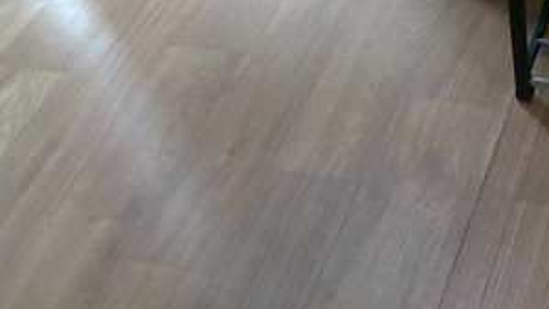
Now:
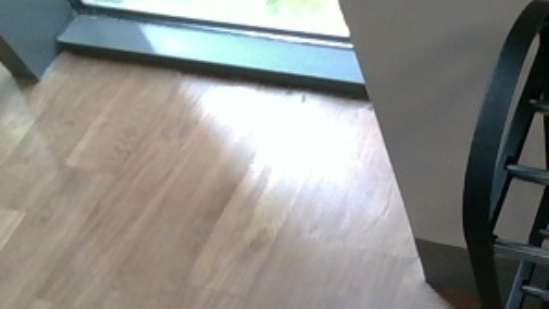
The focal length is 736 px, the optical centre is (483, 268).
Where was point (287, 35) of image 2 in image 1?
hidden
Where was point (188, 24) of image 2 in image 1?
hidden
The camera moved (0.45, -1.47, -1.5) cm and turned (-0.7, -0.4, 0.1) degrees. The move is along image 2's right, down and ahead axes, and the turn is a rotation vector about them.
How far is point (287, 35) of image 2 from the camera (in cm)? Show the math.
Match in image 1: hidden, so can't triangulate
Depth by eye ≈ 121.2 cm
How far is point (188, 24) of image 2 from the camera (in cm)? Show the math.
Match in image 1: hidden, so can't triangulate
Depth by eye ≈ 124.2 cm
